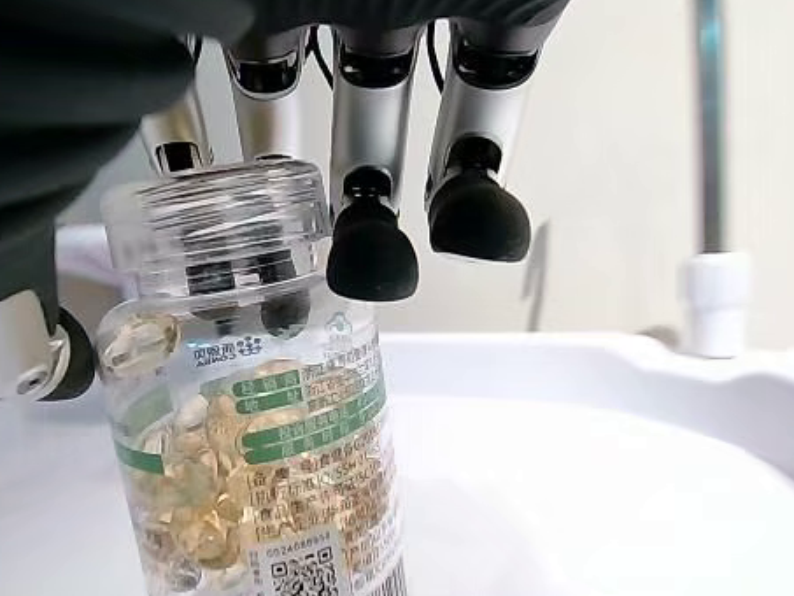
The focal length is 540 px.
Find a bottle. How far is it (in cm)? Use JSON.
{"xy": [260, 463], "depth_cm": 8.6}
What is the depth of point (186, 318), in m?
0.084
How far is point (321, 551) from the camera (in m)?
0.091
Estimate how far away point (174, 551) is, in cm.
9.0
